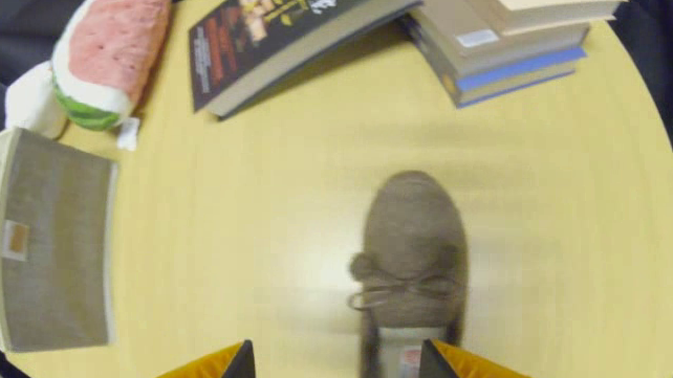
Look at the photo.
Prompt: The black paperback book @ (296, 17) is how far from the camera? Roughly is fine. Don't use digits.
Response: two hundred ninety millimetres

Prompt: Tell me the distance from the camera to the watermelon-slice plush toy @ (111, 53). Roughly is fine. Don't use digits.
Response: three hundred twenty-six millimetres

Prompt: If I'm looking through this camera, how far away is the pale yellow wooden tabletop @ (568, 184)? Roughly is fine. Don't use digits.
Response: two hundred seventy-nine millimetres

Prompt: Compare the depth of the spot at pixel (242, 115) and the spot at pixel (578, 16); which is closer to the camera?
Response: the spot at pixel (578, 16)

